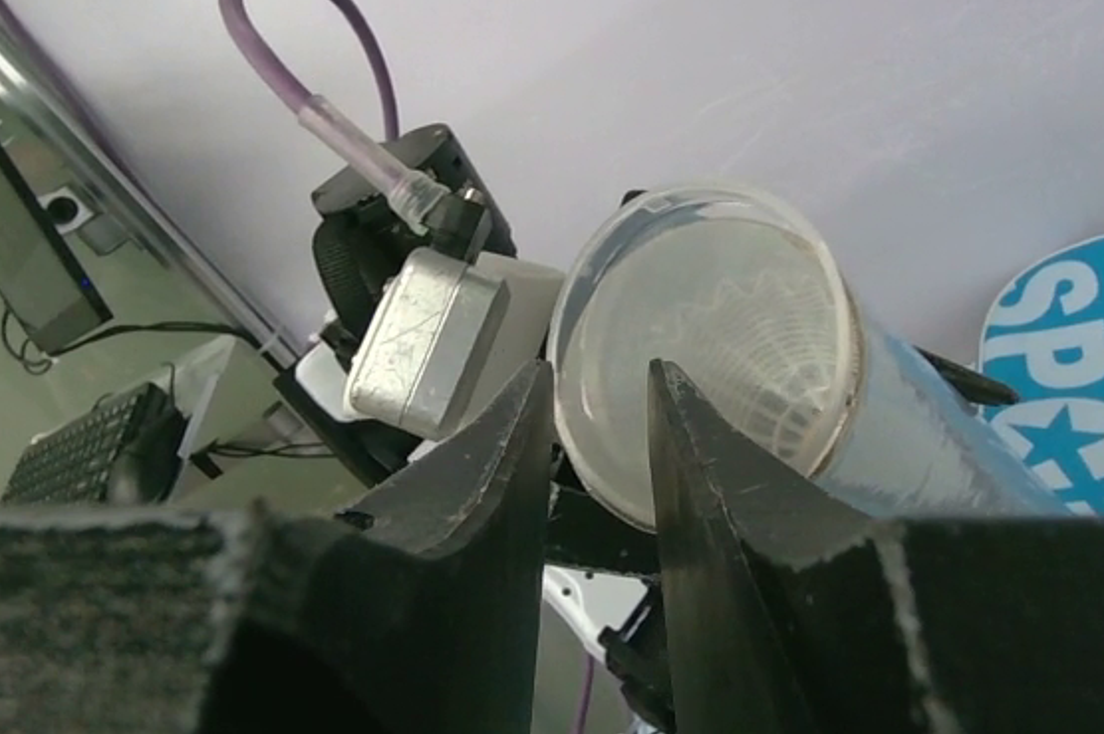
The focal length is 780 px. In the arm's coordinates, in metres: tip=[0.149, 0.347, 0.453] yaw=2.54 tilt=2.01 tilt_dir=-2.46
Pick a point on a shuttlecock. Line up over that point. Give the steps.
Shuttlecock: at (735, 330)
Going straight down, the gripper lands at: (627, 416)
Gap right in the picture ≈ 0.026 m
Gap up in the picture ≈ 0.008 m
Picture right, in the arm's axes = (cos(yaw), sin(yaw)) = (cos(2.54), sin(2.54)) = (-0.824, 0.566)
Picture up, in the arm's axes = (-sin(yaw), cos(yaw)) = (-0.566, -0.824)
Move = gap right · picture right + gap up · picture up = 0.026 · (-0.824, 0.566) + 0.008 · (-0.566, -0.824) = (-0.026, 0.008) m
Goal = tip + move = (0.149, 0.347) + (-0.026, 0.008) = (0.123, 0.355) m
Length of the move = √((-0.026)² + 0.008²) = 0.027 m
Lined up before moving (within 0.02 m)? 0.027 ≥ 0.02, so no
